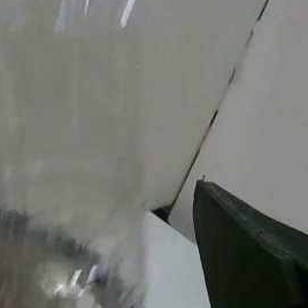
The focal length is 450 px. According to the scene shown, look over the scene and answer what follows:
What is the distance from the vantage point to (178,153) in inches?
29.38

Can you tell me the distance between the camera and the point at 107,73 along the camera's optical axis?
1.497ft

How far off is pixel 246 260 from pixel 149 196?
66.3cm

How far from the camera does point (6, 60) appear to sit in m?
0.34

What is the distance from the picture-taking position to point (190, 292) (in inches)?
26.19

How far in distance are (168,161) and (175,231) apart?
130 millimetres

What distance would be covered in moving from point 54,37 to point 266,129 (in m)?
0.45

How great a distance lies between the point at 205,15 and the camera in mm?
560

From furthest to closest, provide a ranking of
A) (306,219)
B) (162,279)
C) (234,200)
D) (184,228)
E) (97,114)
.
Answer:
(184,228)
(306,219)
(162,279)
(97,114)
(234,200)

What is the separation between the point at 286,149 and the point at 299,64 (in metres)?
0.13

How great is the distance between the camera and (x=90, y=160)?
1.664 feet

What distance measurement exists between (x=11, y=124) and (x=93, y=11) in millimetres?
122

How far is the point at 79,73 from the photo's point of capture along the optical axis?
41.3 cm

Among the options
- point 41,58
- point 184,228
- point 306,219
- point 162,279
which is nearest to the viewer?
point 41,58

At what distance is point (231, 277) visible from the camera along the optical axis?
0.374 ft

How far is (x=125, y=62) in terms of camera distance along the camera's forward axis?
47.5 cm

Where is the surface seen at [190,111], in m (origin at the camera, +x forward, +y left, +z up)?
(0.688, -0.052, 0.065)

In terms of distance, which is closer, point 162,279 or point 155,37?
point 155,37

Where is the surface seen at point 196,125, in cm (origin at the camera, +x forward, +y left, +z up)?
(74.1, -6.7, 4.6)

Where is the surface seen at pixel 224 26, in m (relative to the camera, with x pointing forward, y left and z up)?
(0.620, -0.093, 0.171)

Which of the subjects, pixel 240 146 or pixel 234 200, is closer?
pixel 234 200

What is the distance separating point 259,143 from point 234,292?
0.65m

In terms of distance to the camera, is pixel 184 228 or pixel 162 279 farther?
pixel 184 228
